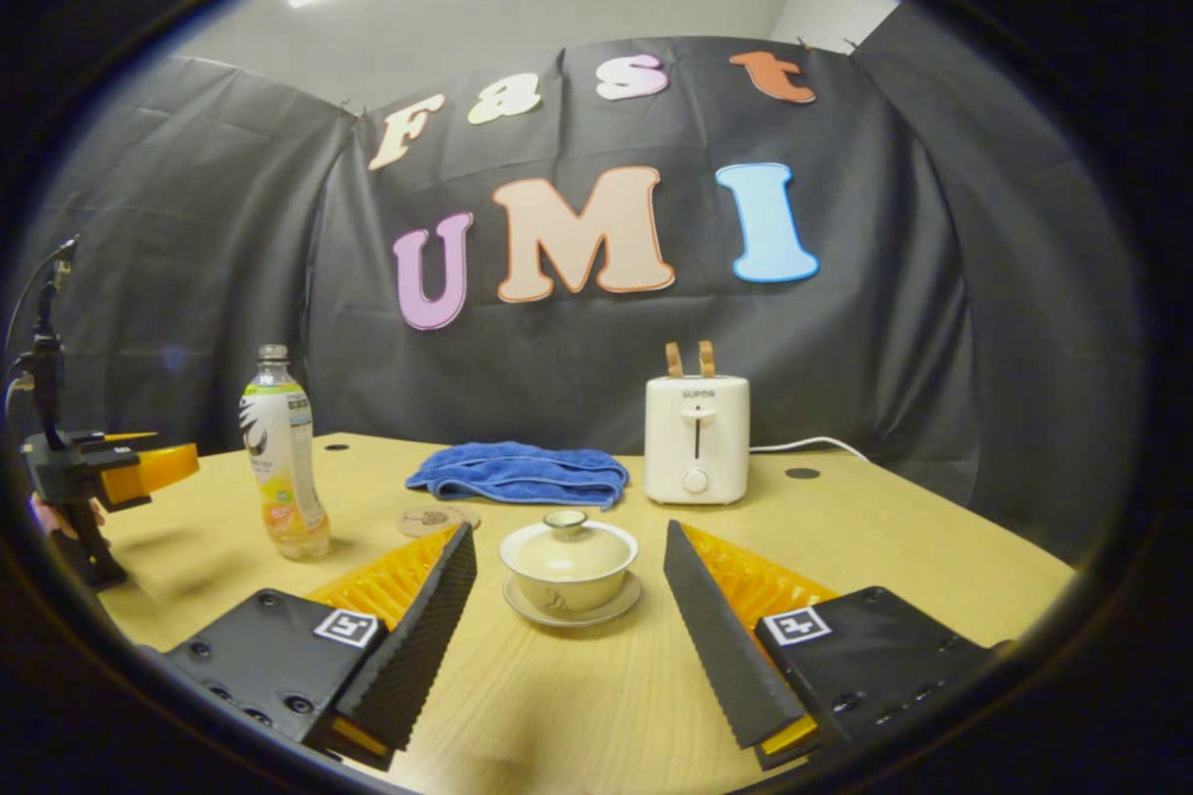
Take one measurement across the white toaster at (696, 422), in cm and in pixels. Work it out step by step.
Physical span ≈ 13.0 cm
Edges: (645, 422), (749, 422)
Span in the image = 749 - 645 = 104 px
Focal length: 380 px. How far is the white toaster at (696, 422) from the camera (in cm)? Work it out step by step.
Distance = focal length * physical span / span in the image = 380 * 13.0 / 104 = 47.5 cm
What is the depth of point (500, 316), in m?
0.903
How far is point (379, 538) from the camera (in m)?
0.337
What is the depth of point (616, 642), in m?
0.189
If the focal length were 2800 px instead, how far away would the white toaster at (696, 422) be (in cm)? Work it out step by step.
Distance = focal length * physical span / span in the image = 2800 * 13.0 / 104 = 350.0 cm
